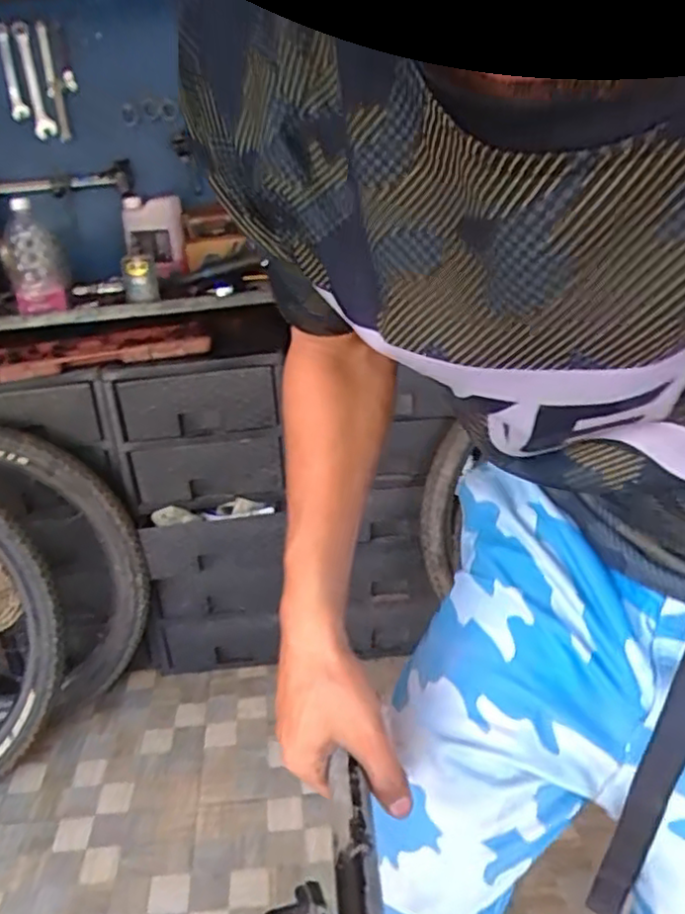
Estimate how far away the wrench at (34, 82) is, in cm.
144.7
